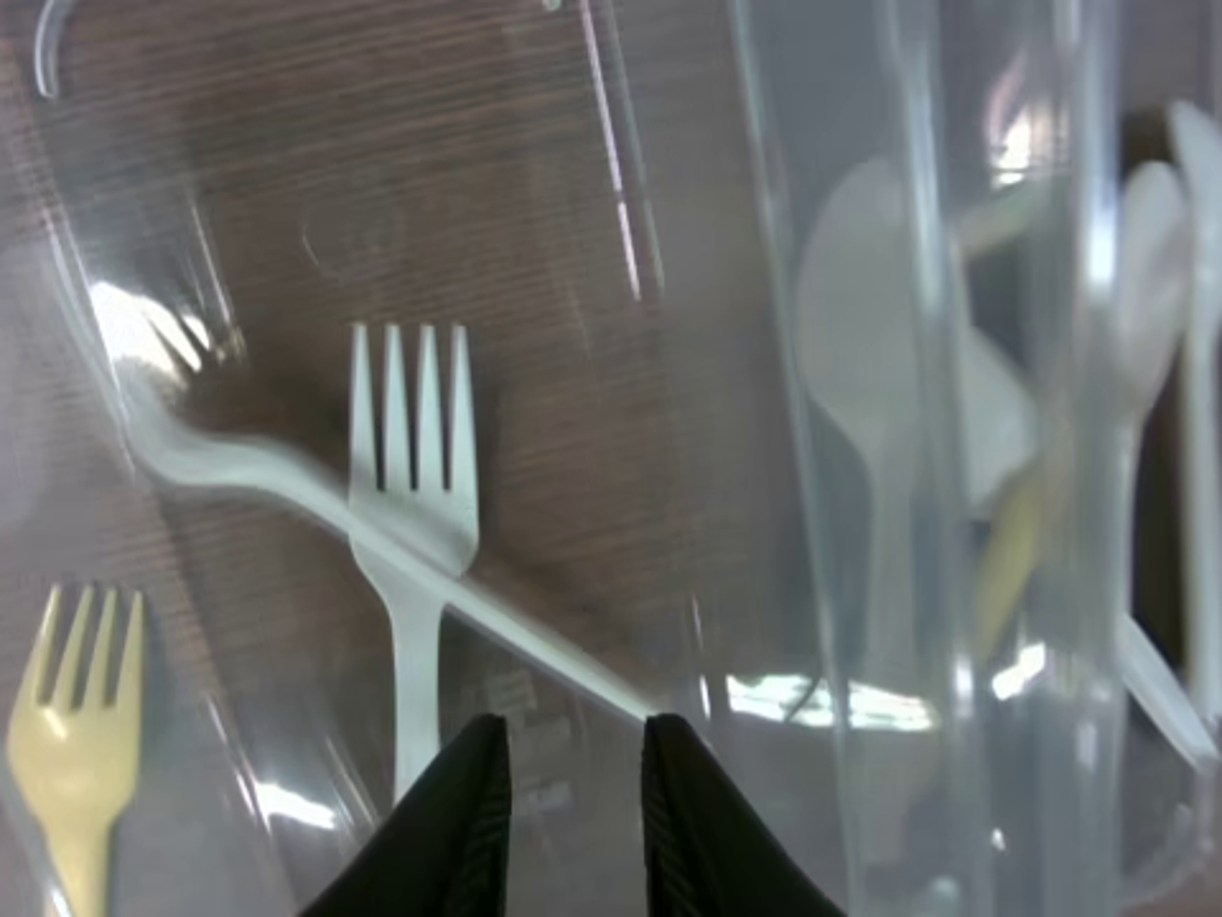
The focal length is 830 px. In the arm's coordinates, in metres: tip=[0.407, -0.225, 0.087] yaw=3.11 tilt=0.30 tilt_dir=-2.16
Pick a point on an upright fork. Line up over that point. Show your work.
Upright fork: pixel (411, 472)
Where the gripper would land: (511, 525)
Error right in the image ~ -0.022 m
Error up in the image ~ 0.013 m
Image right, in the arm's axes = (cos(yaw), sin(yaw)) = (cos(3.11), sin(3.11)) = (-1.000, 0.032)
Image up, in the arm's axes = (-sin(yaw), cos(yaw)) = (-0.032, -1.000)
Move = error right * image right + error up * image up = -0.022 * (-1.000, 0.032) + 0.013 * (-0.032, -1.000) = (0.022, -0.014) m
Goal = tip + move = (0.407, -0.225) + (0.022, -0.014) = (0.429, -0.239) m
Distance to move = sqrt(0.022**2 + (-0.014)**2) = 0.026 m
Lined up to begin with (within 0.02 m)? 0.026 >= 0.02, so no
